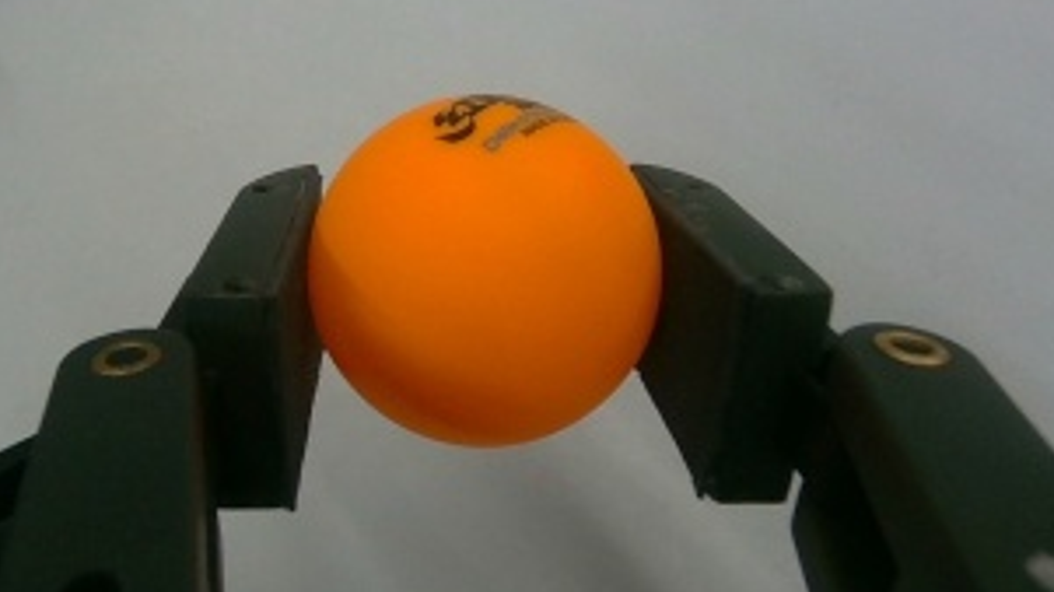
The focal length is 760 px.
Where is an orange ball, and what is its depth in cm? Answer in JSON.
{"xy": [484, 271], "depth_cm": 8.0}
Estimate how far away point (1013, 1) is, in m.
0.169
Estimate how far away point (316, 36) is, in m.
0.211
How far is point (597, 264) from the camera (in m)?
0.082
